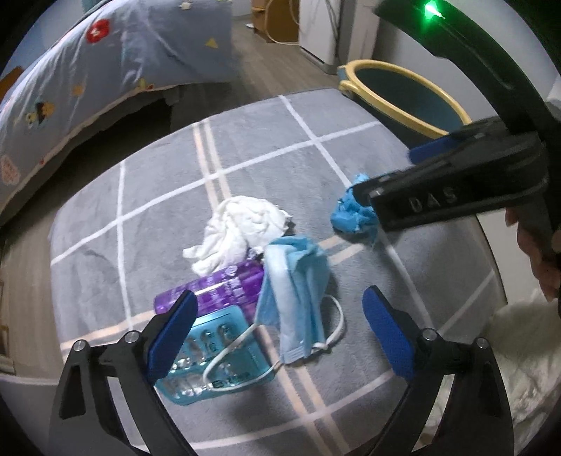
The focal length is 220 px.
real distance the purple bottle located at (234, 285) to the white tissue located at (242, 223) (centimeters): 5.3
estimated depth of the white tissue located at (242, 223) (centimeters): 17.2
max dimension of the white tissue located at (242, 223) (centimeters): 8.1
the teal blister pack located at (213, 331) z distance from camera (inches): 5.2
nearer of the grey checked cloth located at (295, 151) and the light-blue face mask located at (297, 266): light-blue face mask
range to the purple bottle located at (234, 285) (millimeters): 141
